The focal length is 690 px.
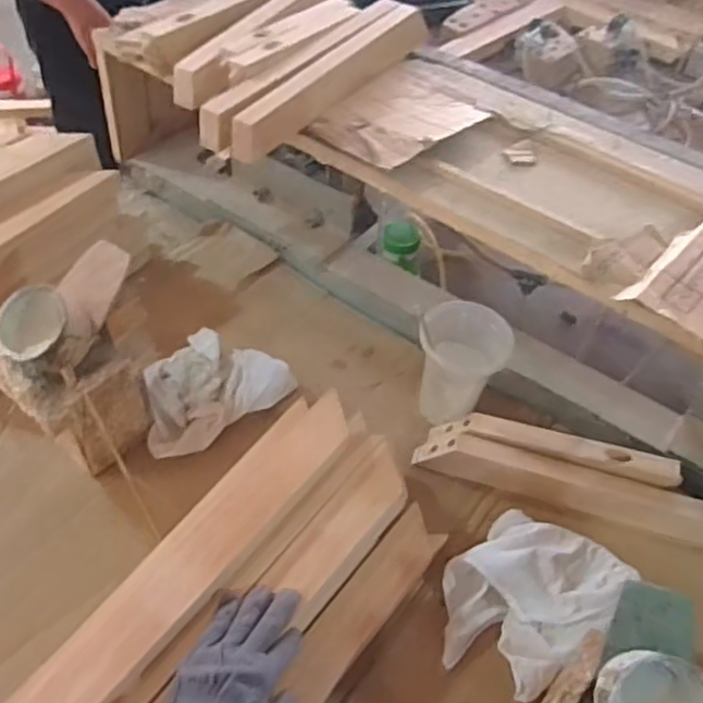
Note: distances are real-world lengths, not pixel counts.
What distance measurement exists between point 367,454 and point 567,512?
11.51 inches

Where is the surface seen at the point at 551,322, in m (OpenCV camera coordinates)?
(0.638, -0.075, 2.255)

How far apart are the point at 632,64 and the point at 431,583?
4.034ft

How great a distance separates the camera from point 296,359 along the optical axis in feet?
3.357

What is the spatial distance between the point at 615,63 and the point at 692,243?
0.771 metres

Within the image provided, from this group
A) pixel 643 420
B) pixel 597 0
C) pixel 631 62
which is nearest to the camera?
pixel 643 420

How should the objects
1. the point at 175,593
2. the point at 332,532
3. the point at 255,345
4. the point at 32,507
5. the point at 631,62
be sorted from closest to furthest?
1. the point at 175,593
2. the point at 332,532
3. the point at 32,507
4. the point at 255,345
5. the point at 631,62

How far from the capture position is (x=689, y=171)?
3.116 ft

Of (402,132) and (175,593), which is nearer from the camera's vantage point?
(175,593)

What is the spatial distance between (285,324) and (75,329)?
0.377 m

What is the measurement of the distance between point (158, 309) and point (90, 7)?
0.740 meters

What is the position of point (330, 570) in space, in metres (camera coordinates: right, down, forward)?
(-0.022, 0.222, 0.669)

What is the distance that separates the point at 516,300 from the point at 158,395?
1507 mm

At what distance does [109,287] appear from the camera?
77.3 cm

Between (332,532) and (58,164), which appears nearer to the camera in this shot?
(332,532)

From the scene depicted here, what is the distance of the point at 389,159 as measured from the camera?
2.937 feet

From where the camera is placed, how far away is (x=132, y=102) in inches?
48.70

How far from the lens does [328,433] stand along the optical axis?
0.746 metres

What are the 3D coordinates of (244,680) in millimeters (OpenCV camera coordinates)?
(-91, 279, 550)

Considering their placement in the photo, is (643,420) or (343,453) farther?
(643,420)

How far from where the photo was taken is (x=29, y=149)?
39.84 inches

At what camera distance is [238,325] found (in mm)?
1043

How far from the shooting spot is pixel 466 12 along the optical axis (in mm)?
1594
